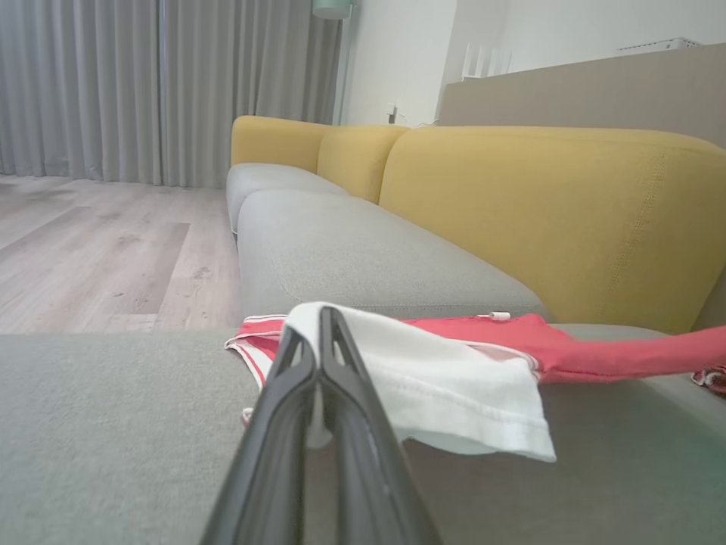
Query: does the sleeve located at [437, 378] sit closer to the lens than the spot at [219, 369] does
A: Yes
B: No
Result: A: Yes
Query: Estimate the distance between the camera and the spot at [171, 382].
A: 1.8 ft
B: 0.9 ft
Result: B: 0.9 ft
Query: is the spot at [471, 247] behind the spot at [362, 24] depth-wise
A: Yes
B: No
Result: B: No
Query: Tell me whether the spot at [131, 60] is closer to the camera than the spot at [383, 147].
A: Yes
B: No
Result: B: No
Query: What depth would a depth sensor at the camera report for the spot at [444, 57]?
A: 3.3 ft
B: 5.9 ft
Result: B: 5.9 ft
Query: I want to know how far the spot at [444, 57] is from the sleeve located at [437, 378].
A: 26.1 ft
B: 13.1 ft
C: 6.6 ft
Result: C: 6.6 ft
